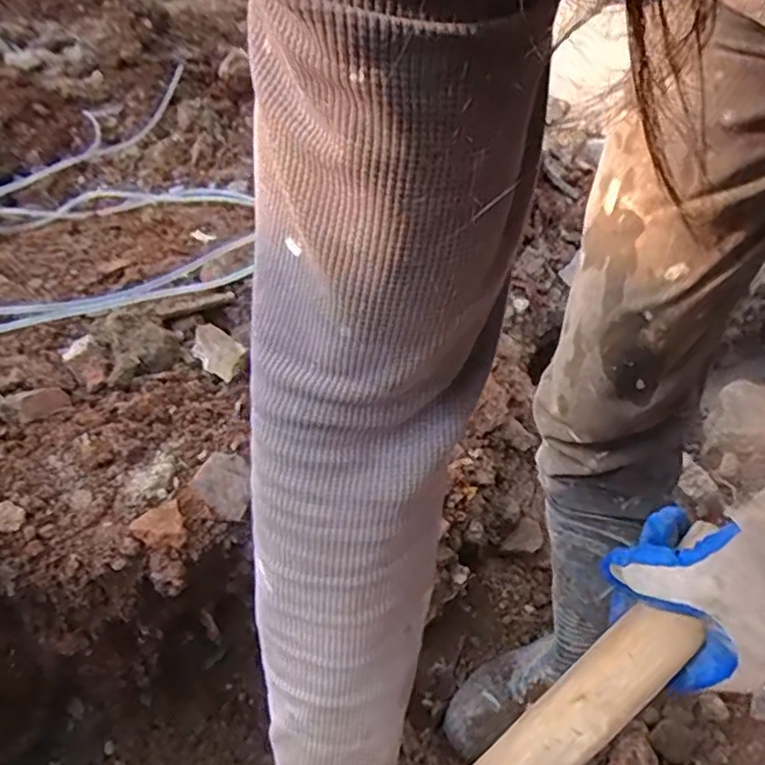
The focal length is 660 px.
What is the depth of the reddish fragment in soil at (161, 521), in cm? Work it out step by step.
Endpoints: (128, 528), (186, 528)
Physical span ≈ 5.2 cm
Span in the image = 186 - 128 = 58 px
Distance from the camera = focal length * physical span / span in the image = 660 * 5.2 / 58 = 59.2 cm
